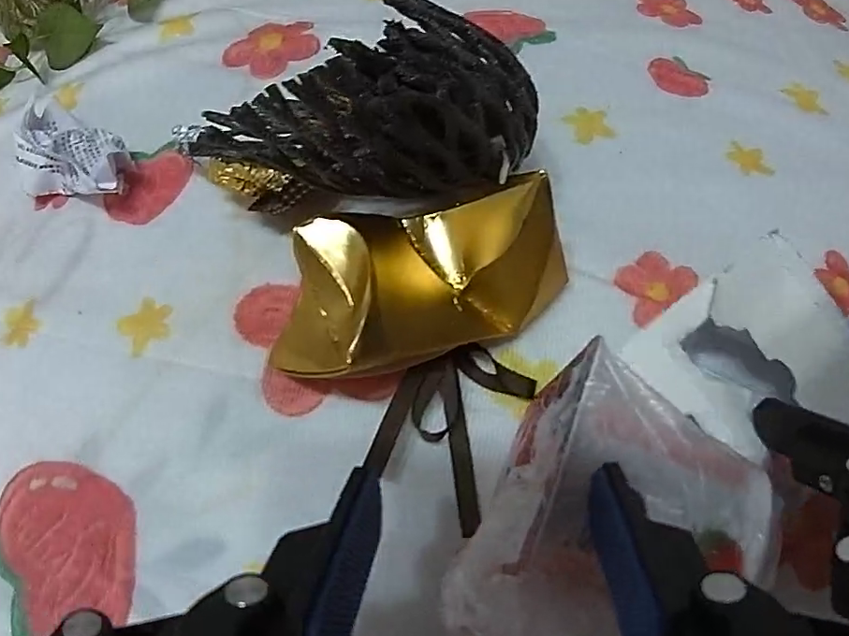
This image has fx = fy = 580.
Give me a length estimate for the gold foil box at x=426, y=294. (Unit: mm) 89 millimeters
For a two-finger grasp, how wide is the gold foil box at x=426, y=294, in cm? 4.4 centimeters
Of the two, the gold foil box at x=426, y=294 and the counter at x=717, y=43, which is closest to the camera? the gold foil box
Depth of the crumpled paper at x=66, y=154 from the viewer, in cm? 20.2 centimeters
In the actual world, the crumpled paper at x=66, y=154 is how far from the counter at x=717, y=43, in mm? 357 millimeters
